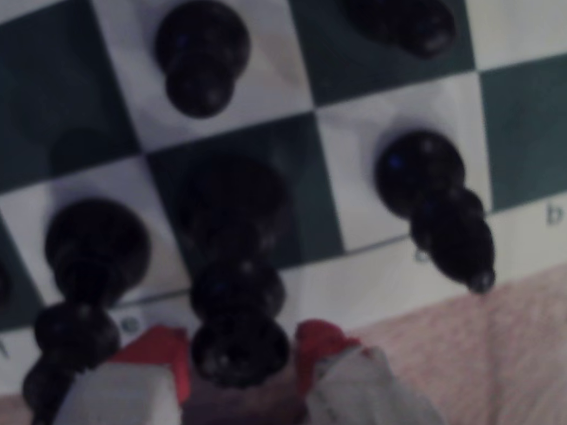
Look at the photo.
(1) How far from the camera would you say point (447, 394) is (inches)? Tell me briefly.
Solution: Close to 7.3 in.
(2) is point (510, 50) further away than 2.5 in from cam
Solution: Yep
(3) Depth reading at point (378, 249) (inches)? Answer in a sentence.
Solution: I'd say 6.2 in.
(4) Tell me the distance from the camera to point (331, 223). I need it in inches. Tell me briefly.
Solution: About 6.0 in.
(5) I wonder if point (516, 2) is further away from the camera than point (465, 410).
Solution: Nope
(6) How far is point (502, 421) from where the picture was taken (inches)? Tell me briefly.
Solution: Roughly 7.8 in from the viewpoint.
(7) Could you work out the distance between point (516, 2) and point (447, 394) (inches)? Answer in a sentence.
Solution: My estimate is 4.5 in.
